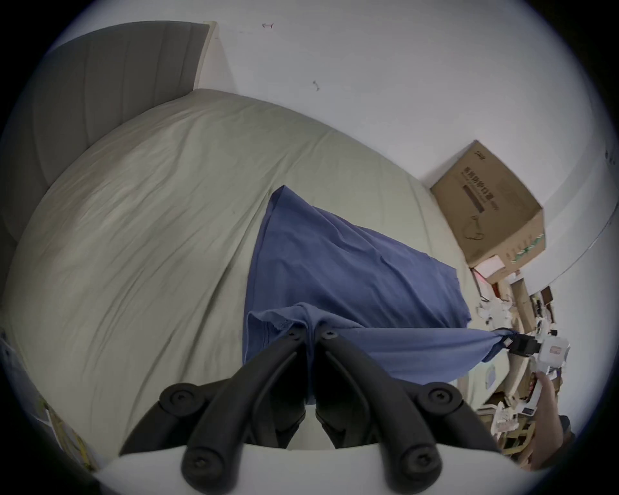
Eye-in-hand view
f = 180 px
Prompt: the depth at the surface at x=472, y=238 (centimeters)? Answer in JSON.
Response: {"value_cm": 67.7}

Prompt: the depth at the surface at x=229, y=223 (centimeters)? Answer in JSON.
Response: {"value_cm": 26.3}

Prompt: the depth at the surface at x=410, y=118 (centimeters)? Answer in JSON.
Response: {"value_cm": 69.7}

Prompt: the depth at the surface at x=378, y=116 (centimeters)? Answer in JSON.
Response: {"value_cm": 72.3}

Prompt: the depth at the surface at x=433, y=192 (centimeters)? Answer in JSON.
Response: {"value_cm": 99.5}

Prompt: the depth at the surface at x=227, y=201 (centimeters)? Answer in JSON.
Response: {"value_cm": 28.4}

Prompt: What is the depth value of the surface at x=182, y=159 (centimeters)? Answer in JSON.
Response: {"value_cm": 29.0}

Prompt: So how far is the surface at x=227, y=201 from the surface at x=410, y=118 (centimeters)? Answer in JSON.
Response: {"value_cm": 97.2}

